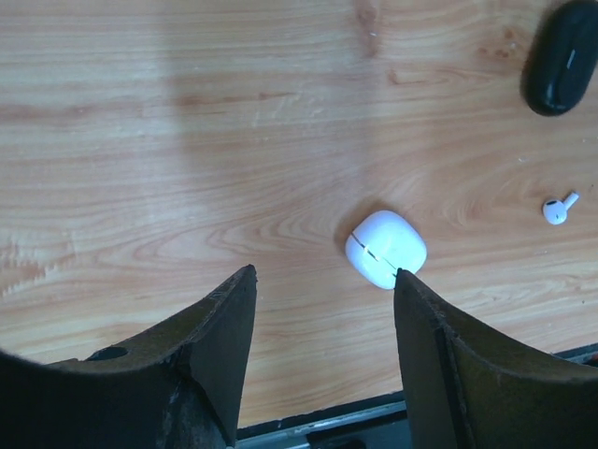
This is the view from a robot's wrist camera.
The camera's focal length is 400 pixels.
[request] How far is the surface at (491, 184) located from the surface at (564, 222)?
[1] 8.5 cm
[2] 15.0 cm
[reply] [1] 8.5 cm
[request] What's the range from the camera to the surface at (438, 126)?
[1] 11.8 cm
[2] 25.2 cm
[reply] [2] 25.2 cm
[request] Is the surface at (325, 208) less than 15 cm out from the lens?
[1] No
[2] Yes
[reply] [1] No
